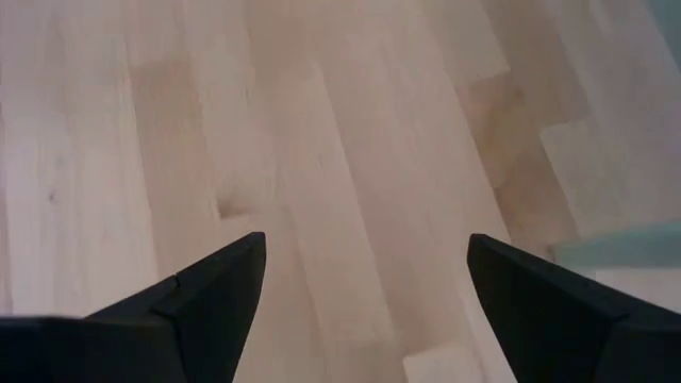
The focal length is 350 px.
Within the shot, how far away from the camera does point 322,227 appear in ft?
0.775

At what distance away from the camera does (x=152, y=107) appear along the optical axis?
0.254 m

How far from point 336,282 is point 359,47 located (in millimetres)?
176

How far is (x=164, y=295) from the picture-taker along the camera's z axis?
66mm

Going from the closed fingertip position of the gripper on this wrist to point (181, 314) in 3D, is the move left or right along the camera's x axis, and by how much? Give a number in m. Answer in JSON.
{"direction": "left", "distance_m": 0.038}

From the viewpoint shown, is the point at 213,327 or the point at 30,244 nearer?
the point at 213,327

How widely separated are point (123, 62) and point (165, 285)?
25.9 cm

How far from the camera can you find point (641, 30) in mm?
272

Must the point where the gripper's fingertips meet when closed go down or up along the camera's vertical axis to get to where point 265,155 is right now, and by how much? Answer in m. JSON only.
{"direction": "up", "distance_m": 0.043}

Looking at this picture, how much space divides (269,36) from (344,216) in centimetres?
15.2

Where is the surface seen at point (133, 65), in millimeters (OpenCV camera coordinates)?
(-156, -95, 262)

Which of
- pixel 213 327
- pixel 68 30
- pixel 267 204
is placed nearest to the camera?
pixel 213 327

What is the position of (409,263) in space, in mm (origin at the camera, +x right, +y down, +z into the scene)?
(47, 49, 232)

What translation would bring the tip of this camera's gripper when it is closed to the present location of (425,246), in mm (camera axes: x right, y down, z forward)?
(48, 20, 125)

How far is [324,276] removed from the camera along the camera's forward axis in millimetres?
229

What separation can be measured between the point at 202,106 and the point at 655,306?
262 mm

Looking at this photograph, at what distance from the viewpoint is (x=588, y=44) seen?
0.883 feet

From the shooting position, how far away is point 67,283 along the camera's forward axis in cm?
22.7

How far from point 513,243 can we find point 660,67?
0.186m

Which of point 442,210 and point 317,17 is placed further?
point 317,17

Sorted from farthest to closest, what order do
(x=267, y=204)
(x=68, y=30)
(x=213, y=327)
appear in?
1. (x=68, y=30)
2. (x=267, y=204)
3. (x=213, y=327)

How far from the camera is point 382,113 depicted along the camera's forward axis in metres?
0.255

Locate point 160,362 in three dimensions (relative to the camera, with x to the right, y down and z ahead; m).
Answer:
(-0.028, 0.028, 0.055)

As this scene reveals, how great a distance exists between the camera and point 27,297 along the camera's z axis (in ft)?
0.737

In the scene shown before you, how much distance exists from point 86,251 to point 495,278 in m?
0.254

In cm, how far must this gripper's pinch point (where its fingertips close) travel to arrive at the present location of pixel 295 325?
13.8

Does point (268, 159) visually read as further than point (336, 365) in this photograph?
Yes
